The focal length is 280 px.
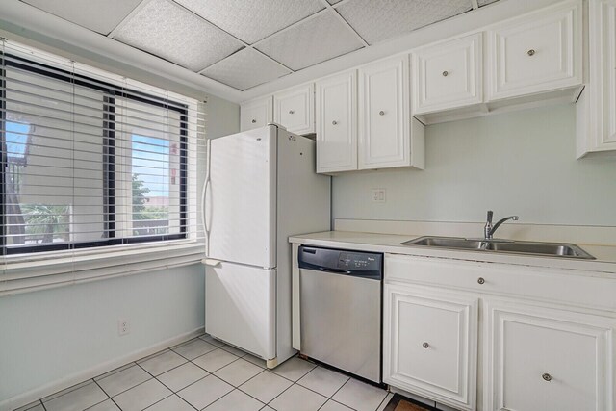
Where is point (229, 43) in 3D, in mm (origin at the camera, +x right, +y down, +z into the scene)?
(-538, -1109, 1952)

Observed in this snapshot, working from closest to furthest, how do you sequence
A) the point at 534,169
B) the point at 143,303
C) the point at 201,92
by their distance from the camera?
the point at 534,169 → the point at 143,303 → the point at 201,92

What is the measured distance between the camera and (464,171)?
2021 mm

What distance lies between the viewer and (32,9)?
1574 millimetres

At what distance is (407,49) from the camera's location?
1949 mm

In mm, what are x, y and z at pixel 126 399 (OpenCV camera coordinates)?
(-1073, 1150, 1683)

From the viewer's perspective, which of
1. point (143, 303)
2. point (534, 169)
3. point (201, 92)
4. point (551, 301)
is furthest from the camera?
point (201, 92)

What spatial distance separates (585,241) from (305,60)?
7.08ft

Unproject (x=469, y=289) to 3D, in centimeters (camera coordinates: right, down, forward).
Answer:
(82, 43, 146)

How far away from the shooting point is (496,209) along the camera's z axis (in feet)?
6.25

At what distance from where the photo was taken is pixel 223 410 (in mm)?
1591

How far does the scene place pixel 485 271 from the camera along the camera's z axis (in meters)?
1.41

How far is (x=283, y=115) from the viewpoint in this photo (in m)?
2.61

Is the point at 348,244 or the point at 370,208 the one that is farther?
the point at 370,208

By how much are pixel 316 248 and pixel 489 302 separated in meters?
1.03

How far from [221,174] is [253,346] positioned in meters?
1.33

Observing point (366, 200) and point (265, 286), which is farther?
point (366, 200)

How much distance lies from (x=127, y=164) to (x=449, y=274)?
2313 millimetres

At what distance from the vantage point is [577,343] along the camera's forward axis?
4.02ft

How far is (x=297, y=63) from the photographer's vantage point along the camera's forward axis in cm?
221

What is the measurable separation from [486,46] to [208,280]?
2.60 m

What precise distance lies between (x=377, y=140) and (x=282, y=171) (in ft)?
2.40
